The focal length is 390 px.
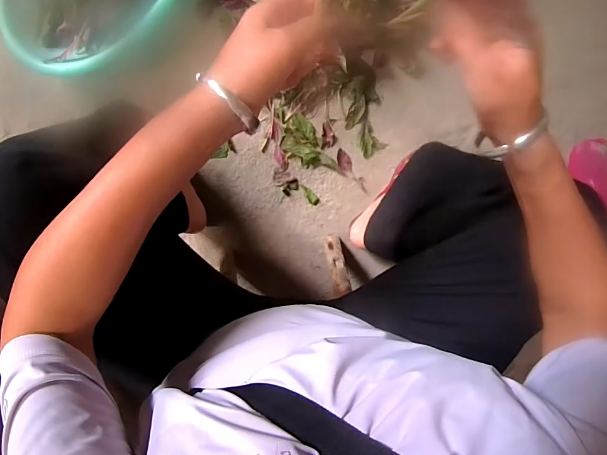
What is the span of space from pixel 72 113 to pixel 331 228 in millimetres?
540

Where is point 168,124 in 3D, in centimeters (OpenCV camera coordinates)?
(-8.6, -6.2, 22.6)

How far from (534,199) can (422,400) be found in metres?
0.170

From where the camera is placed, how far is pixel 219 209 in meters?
0.680

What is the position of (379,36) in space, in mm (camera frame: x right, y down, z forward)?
(119, -325, 591)

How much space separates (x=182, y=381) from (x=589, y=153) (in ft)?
2.987

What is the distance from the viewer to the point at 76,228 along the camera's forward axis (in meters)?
0.210

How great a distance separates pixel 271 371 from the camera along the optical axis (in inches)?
9.98

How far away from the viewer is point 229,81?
229 millimetres

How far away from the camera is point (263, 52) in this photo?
0.743 ft

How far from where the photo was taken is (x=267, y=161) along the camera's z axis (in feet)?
2.147

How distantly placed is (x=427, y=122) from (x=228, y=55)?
0.535m

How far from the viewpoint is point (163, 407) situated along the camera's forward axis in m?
0.216

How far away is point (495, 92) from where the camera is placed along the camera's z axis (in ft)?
0.682

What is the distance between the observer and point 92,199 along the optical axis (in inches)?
8.49

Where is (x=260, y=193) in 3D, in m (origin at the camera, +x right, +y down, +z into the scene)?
(-0.075, -0.058, 0.674)

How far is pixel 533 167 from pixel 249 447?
24.7 centimetres
